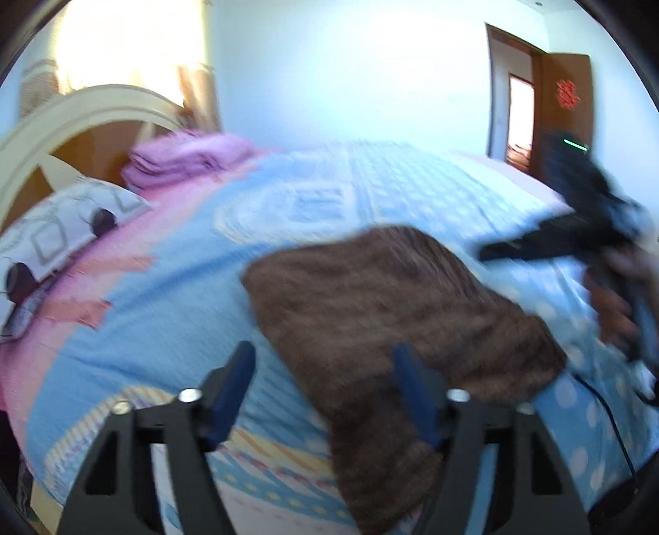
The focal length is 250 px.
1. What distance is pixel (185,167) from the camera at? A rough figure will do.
Roughly 792 millimetres.
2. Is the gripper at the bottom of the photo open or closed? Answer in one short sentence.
The gripper is open.
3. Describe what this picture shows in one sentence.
A gripper camera looks over a bed where a brown piece of fabric lies on a blue patterned cover, with a pillow and a folded purple blanket near the headboard and a hand holding a dark device at the right.
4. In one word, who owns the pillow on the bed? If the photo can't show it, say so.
Unknown
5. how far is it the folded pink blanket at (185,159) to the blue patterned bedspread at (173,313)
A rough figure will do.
Roughly 805 millimetres.
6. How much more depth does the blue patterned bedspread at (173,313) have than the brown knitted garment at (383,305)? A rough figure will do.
Roughly 56 millimetres.
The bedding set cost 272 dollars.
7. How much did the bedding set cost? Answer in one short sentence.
The bedding set cost 272 dollars.
